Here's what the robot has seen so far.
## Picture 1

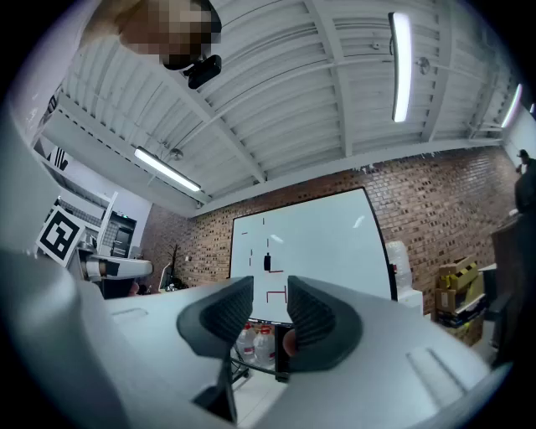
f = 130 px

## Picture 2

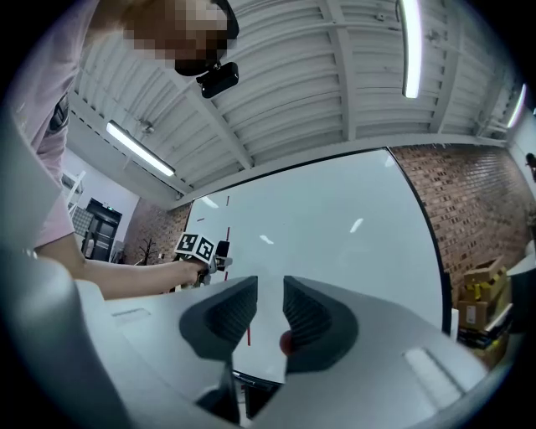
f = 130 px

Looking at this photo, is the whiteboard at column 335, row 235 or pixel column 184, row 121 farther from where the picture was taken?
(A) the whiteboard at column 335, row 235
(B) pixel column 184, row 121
(B)
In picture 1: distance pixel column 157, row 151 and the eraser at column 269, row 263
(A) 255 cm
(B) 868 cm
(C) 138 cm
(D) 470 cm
(A)
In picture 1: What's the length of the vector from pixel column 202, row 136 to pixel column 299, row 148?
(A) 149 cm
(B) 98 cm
(A)
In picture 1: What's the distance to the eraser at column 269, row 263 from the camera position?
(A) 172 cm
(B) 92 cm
(B)
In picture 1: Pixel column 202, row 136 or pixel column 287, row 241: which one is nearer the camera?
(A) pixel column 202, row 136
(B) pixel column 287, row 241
(B)
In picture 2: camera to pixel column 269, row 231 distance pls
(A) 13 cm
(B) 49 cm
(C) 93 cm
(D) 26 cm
(B)
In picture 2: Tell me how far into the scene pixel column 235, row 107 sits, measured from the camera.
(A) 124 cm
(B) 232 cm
(A)
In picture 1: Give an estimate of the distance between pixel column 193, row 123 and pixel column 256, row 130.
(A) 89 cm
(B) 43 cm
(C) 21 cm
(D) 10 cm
(A)
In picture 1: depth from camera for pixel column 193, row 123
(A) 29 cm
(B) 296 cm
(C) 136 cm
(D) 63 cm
(C)
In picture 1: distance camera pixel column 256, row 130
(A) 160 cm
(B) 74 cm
(A)
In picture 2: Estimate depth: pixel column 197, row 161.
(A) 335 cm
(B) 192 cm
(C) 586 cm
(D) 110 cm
(B)
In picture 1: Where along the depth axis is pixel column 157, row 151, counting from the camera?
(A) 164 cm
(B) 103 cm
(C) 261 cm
(A)
